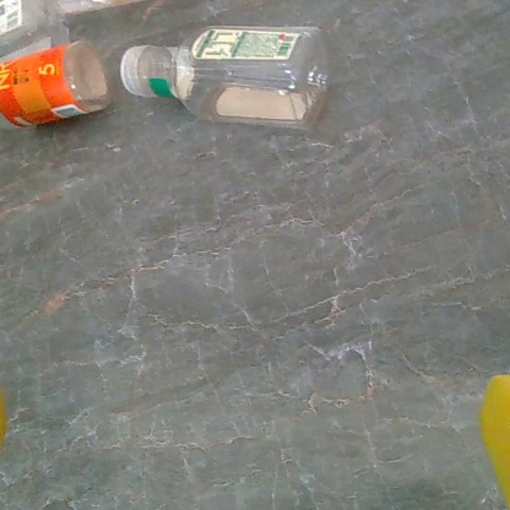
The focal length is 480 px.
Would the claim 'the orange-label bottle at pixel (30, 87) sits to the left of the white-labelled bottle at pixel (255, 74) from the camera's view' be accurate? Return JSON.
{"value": "yes"}
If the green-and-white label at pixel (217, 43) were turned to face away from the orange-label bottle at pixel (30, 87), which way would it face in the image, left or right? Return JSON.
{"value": "right"}
